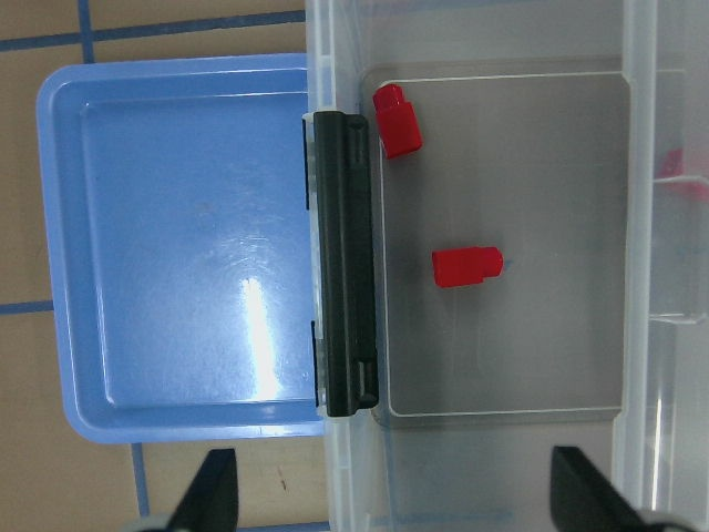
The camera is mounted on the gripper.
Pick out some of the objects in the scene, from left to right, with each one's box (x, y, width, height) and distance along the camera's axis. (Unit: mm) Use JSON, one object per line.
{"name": "blue plastic tray", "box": [38, 54, 283, 388], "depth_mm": 469}
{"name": "clear plastic bin", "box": [307, 0, 402, 532], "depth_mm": 469}
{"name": "red plastic block", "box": [373, 84, 49, 74], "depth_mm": 429}
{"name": "red plastic block", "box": [432, 247, 72, 41], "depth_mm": 439}

